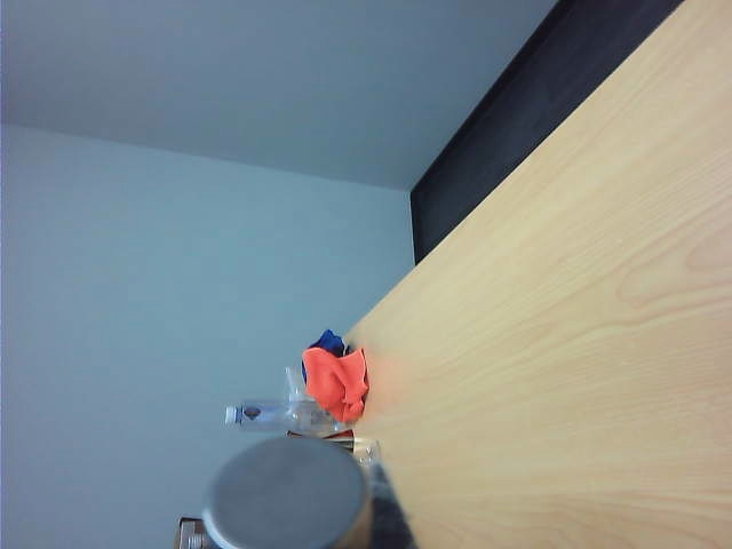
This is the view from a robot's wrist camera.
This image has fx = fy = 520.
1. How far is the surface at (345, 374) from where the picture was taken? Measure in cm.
About 100.6 centimeters.
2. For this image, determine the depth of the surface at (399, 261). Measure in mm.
About 2509 millimeters.
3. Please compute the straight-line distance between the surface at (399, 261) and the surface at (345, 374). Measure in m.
About 1.535 meters.
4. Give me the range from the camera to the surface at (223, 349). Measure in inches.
About 78.3 inches.
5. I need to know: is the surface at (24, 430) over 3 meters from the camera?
No.
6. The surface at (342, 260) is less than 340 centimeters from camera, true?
Yes.
